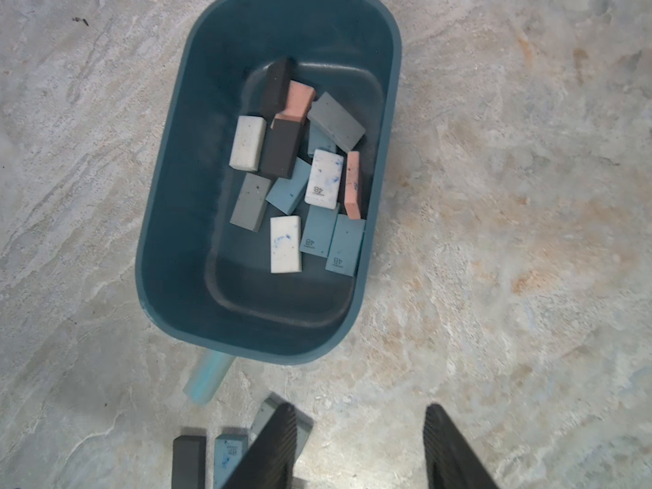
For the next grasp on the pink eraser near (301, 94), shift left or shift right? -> left
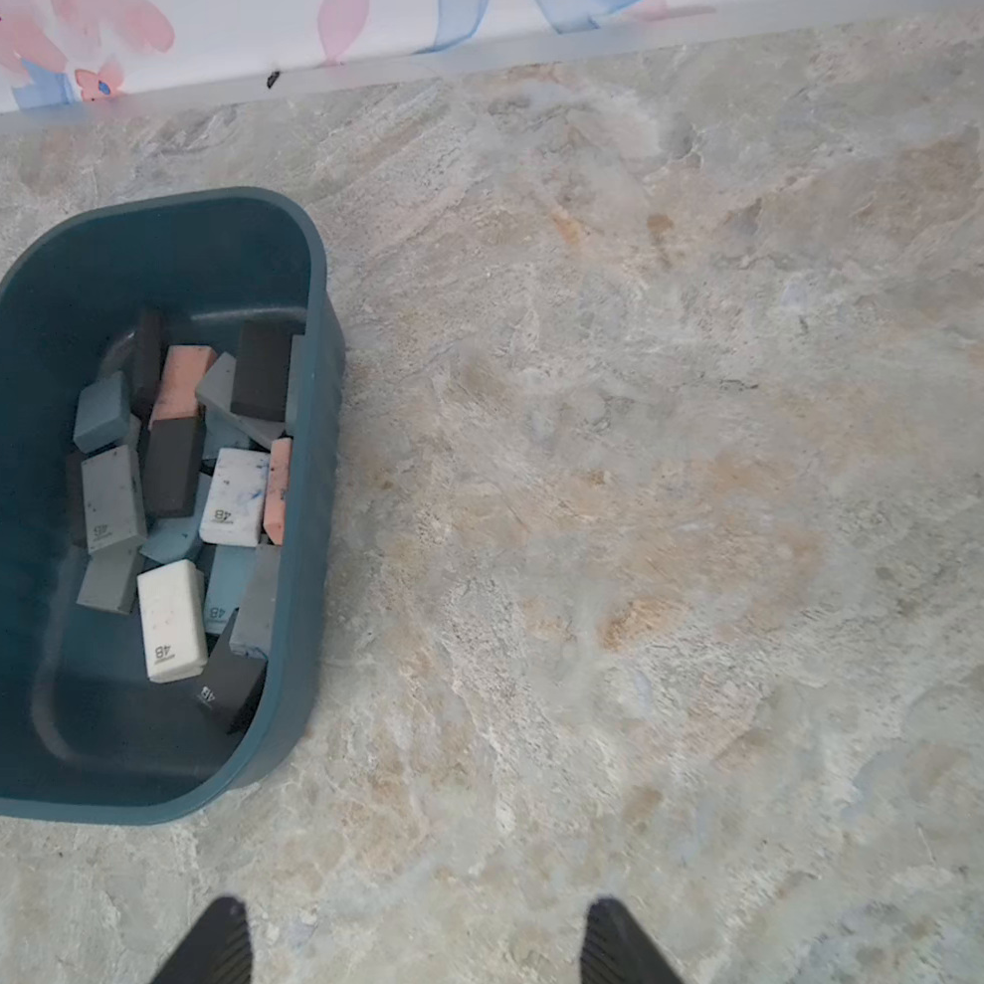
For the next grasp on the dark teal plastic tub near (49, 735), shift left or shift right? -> left
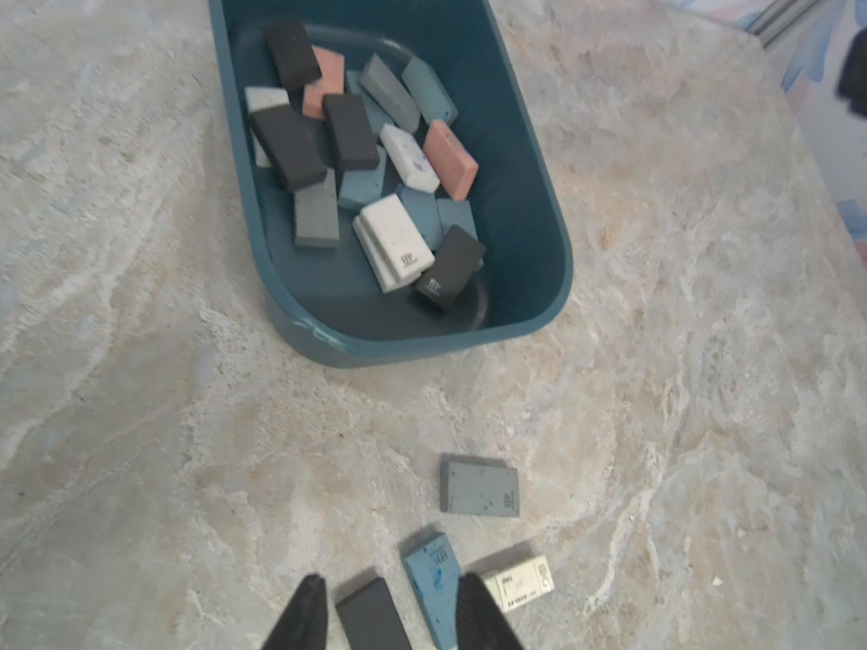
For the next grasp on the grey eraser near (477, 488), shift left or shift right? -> right
